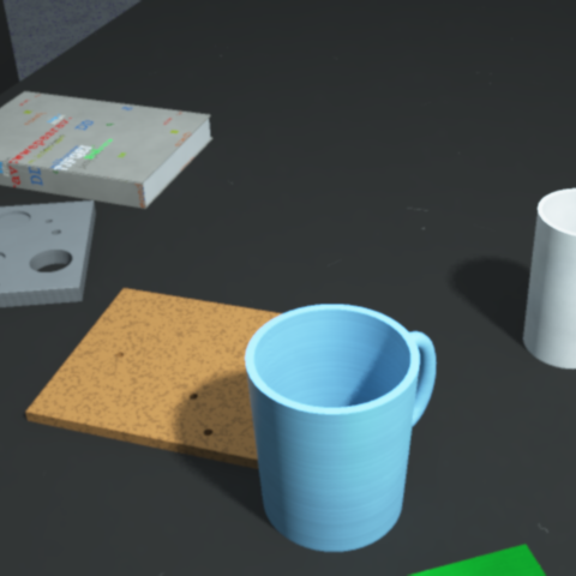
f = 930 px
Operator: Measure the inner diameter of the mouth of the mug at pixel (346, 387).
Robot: 88 millimeters.
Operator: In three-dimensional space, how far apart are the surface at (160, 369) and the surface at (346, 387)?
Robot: 160 millimeters.
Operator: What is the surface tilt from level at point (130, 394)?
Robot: 0°.
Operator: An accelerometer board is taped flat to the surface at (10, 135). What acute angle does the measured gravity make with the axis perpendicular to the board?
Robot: 0°.
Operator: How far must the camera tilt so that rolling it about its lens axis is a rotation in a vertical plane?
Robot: 35°.
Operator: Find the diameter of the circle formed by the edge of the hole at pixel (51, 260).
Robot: 37 millimeters.
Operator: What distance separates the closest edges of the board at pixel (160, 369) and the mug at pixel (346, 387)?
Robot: 9 millimeters.
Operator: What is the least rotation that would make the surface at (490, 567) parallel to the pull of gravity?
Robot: 90°.
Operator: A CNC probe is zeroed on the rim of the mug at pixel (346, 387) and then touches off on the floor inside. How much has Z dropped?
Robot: 107 millimeters.
